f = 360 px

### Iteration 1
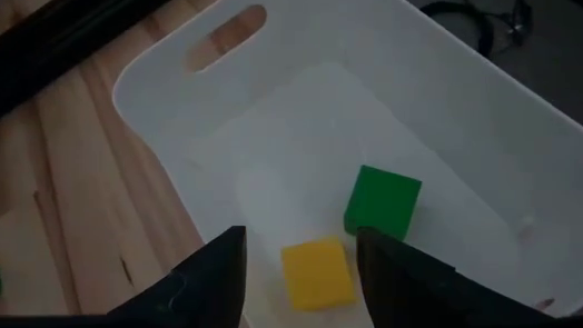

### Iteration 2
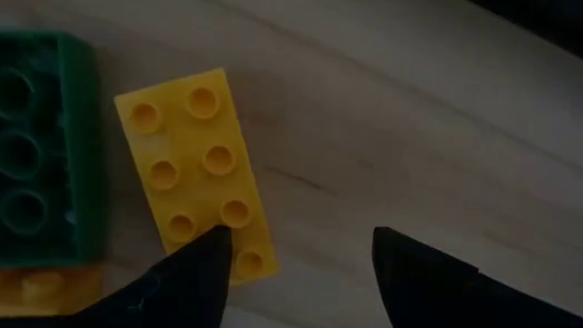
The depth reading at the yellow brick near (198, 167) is 10.0 centimetres.

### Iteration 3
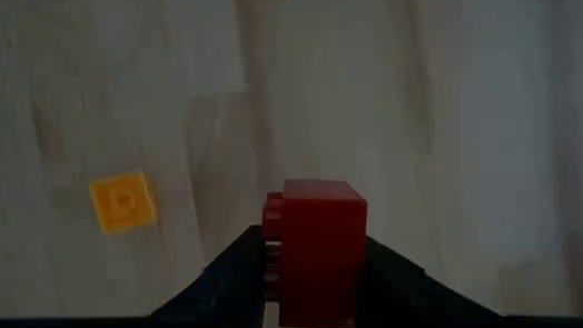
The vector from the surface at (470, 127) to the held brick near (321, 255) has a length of 25.0 centimetres.
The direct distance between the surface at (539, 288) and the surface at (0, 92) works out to 42.3 centimetres.
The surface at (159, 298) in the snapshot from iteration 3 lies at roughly 23.3 centimetres from the camera.
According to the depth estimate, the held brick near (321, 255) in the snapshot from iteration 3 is 8.2 centimetres from the camera.
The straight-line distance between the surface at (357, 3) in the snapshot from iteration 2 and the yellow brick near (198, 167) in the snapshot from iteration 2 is 7.2 centimetres.
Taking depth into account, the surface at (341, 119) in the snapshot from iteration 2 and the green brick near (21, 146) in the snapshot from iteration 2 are 9.5 centimetres apart.
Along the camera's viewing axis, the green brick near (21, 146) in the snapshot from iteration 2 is 9.2 centimetres out.
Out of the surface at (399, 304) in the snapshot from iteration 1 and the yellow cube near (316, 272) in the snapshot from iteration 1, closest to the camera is the surface at (399, 304) in the snapshot from iteration 1.
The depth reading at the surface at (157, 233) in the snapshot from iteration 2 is 12.1 centimetres.
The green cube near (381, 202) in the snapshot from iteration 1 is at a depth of 17.6 centimetres.
